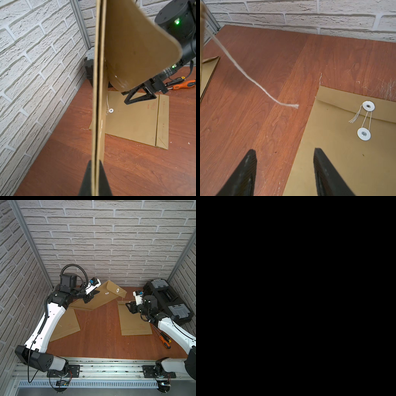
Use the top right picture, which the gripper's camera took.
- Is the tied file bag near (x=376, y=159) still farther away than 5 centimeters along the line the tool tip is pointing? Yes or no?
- yes
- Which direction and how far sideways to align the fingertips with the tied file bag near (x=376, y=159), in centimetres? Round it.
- 17 centimeters to the right
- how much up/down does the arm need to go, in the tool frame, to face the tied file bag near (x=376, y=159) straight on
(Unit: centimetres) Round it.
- 13 centimeters down
